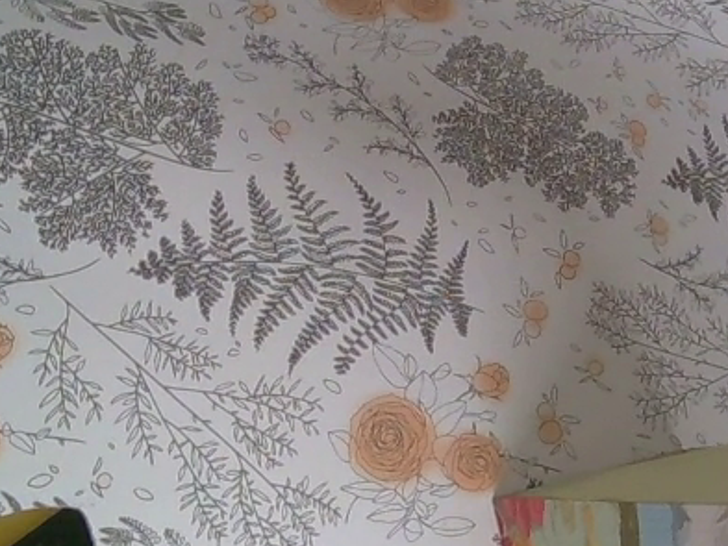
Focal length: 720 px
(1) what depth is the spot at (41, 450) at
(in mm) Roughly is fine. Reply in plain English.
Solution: The range from the camera to the spot at (41, 450) is 303 mm.
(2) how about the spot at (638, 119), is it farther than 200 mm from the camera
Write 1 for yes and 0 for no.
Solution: 1
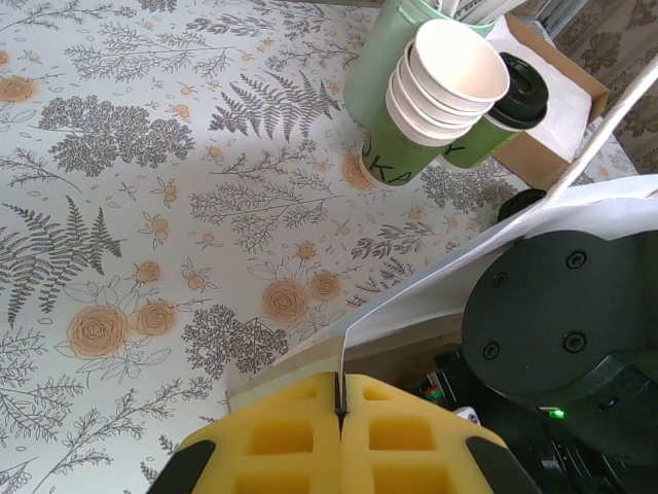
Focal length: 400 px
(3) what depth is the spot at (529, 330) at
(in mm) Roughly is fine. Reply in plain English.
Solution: The range from the camera to the spot at (529, 330) is 117 mm.
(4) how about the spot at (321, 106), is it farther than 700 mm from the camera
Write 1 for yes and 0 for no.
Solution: 0
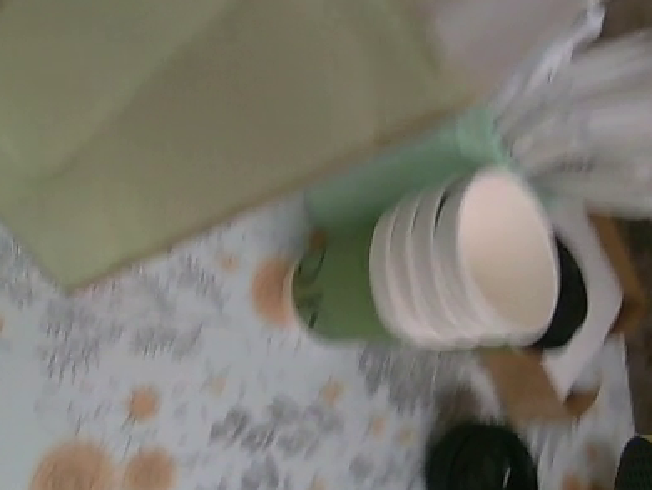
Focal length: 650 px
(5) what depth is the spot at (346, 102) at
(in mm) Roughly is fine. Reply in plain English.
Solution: The range from the camera to the spot at (346, 102) is 161 mm.
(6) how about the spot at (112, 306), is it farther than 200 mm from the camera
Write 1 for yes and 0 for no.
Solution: 1
